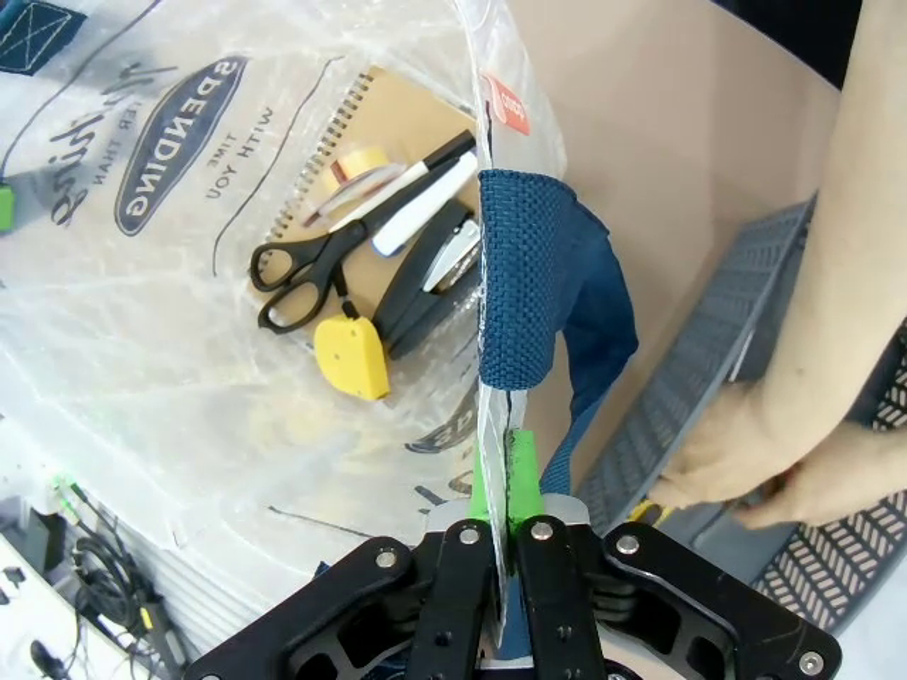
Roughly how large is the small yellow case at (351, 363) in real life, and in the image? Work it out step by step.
Physical size ~ 6.0 cm
Edge pixels: (344, 316), (357, 397)
Size in the image = sqrt((357 - 344)**2 + (397 - 316)**2) = 82 px
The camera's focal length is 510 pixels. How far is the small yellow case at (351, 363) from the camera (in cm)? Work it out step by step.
Depth = focal length * physical size / size in the image = 510 * 6.0 / 82 = 37.3 cm
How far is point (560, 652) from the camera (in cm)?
7.1
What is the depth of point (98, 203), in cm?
42.3
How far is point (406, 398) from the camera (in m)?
0.406
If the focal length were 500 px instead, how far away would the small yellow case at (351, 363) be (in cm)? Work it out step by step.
Depth = focal length * physical size / size in the image = 500 * 6.0 / 82 = 36.6 cm
